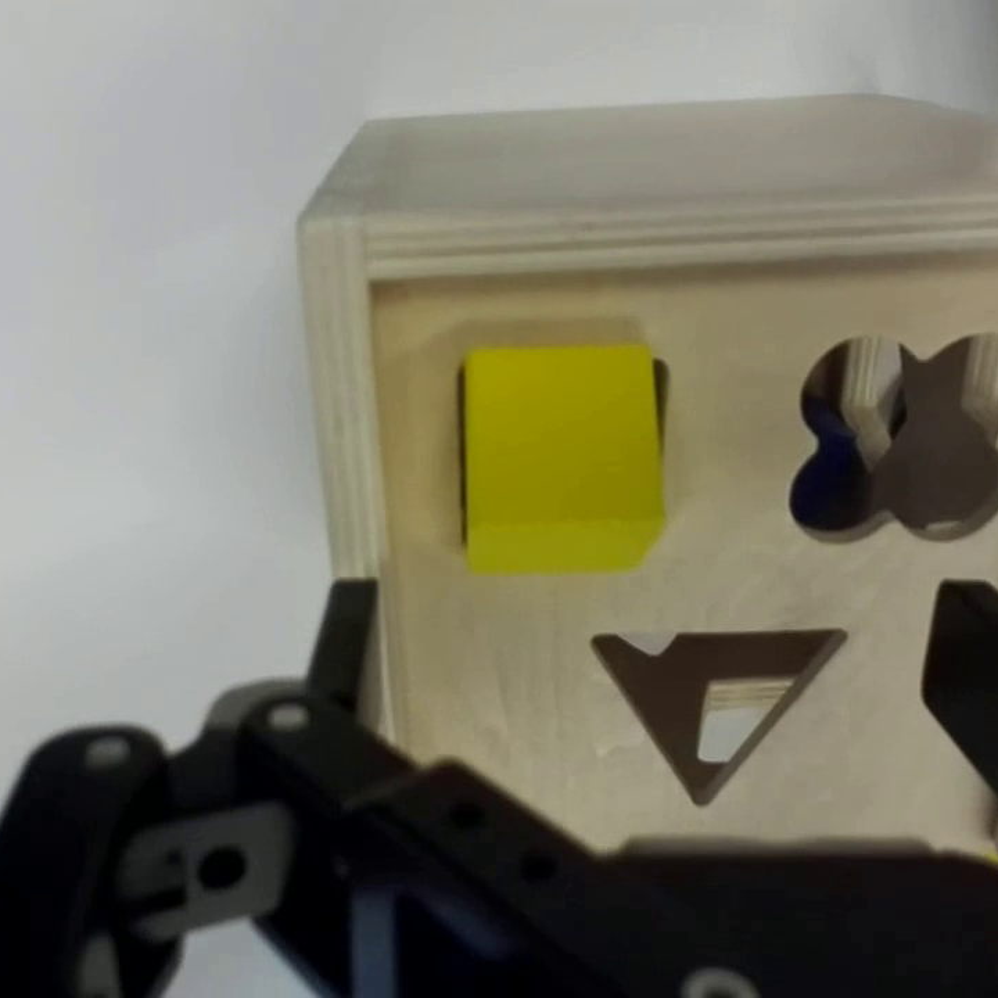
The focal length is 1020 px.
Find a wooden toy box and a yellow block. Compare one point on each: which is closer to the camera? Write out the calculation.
Wooden toy box: pixel (508, 720), depth ≈ 19.6 cm
Yellow block: pixel (564, 449), depth ≈ 15.9 cm
Depths: 15.9 < 19.6
Closer: yellow block
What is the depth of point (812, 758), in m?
0.201
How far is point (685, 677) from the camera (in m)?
0.193
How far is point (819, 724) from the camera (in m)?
0.197
